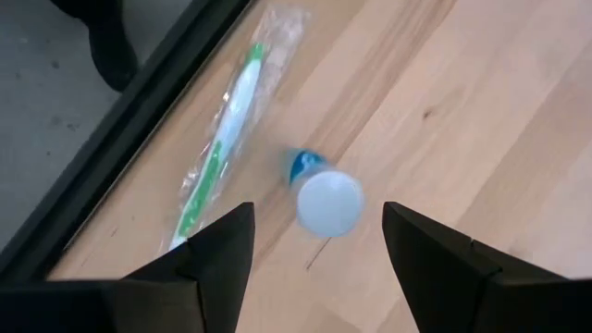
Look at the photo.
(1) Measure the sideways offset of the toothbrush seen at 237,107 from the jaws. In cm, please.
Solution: 4.4 cm left or so.
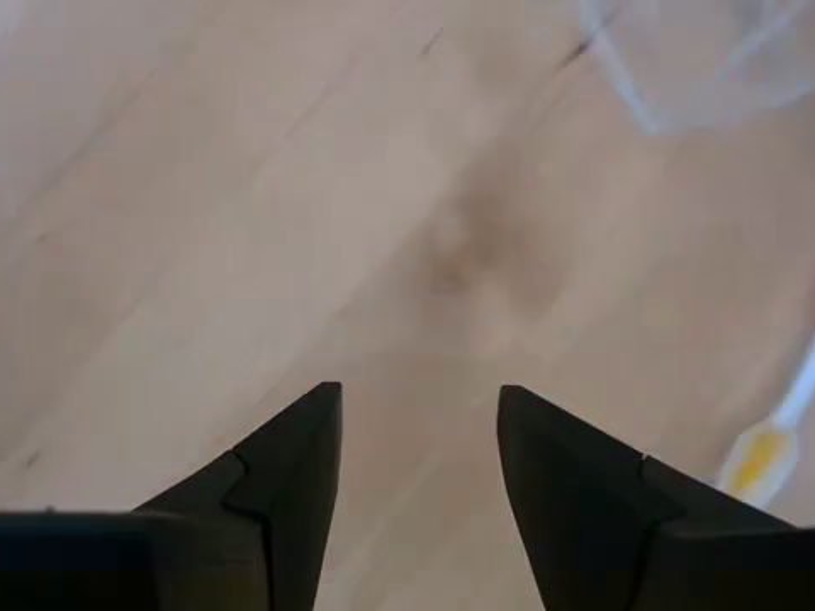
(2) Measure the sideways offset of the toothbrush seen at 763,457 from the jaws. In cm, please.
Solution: 10.5 cm right or so.
